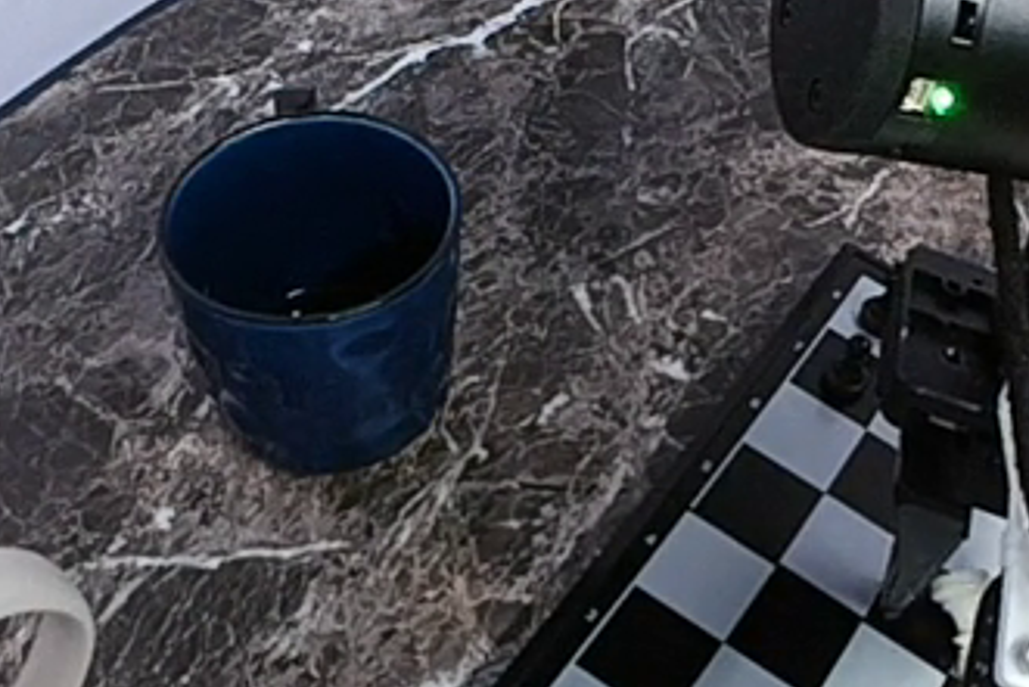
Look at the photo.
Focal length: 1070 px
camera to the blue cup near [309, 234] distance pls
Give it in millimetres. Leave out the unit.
349
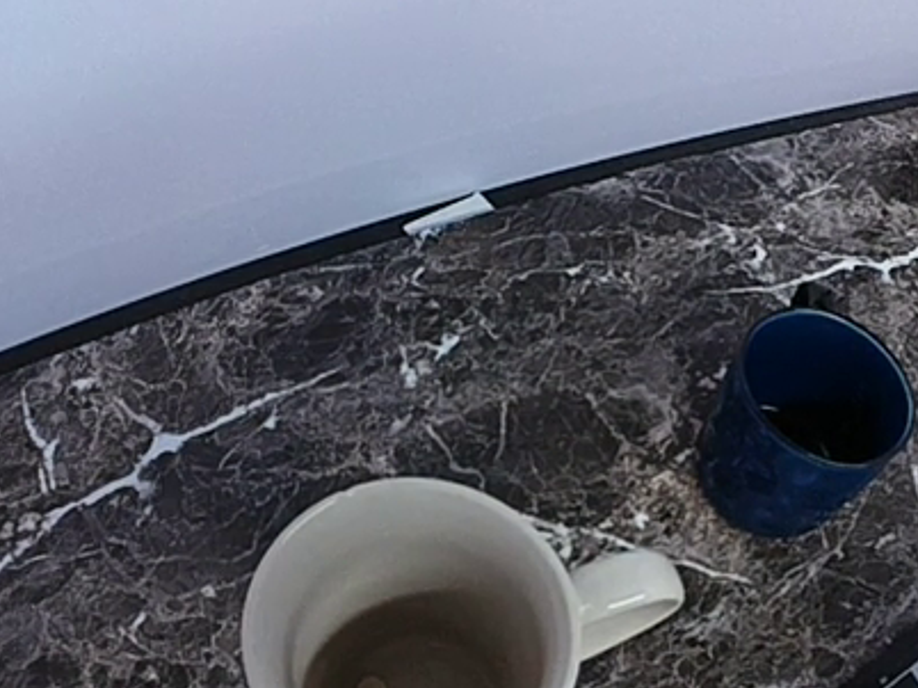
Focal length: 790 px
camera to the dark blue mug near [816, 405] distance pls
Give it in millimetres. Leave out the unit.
399
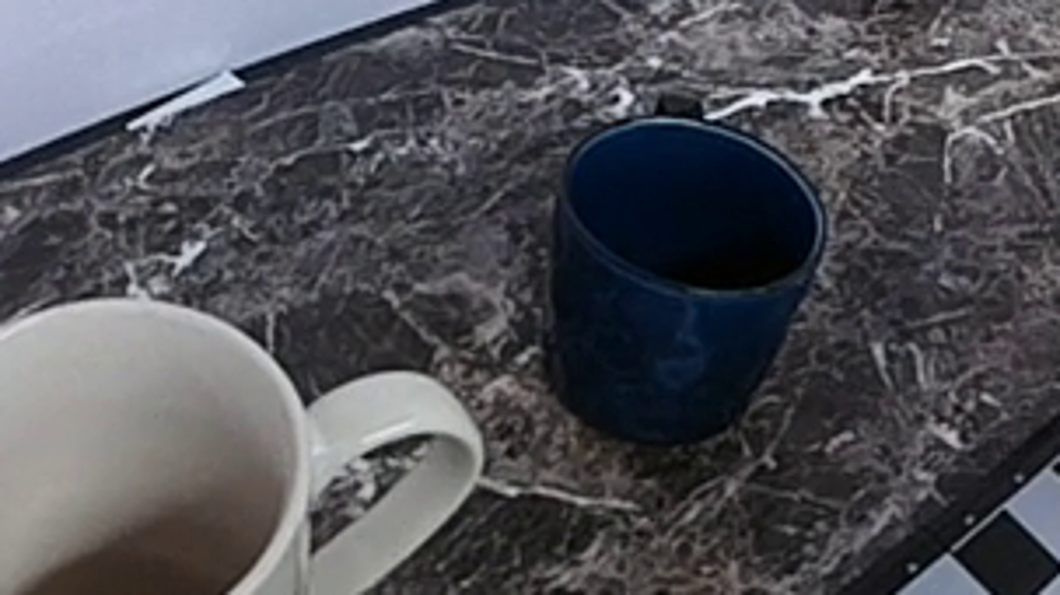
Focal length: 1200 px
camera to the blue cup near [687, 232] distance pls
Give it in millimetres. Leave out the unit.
441
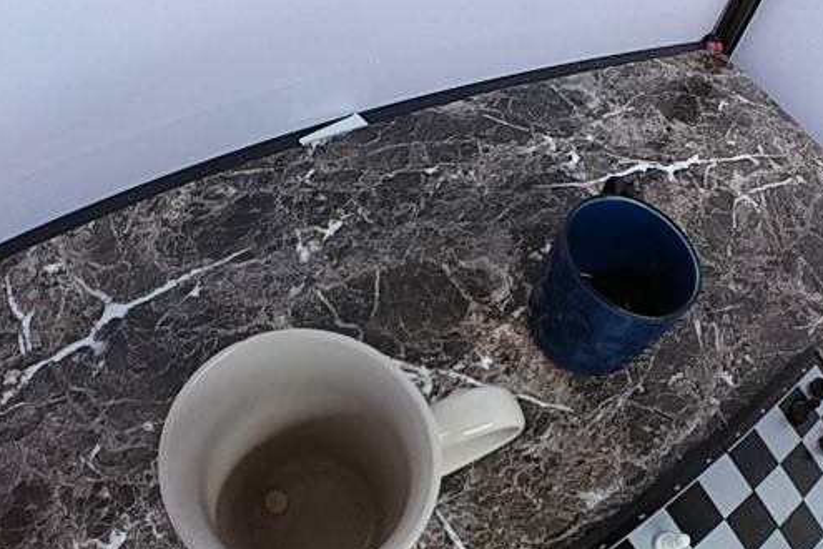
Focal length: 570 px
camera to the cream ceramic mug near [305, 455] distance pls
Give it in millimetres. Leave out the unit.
290
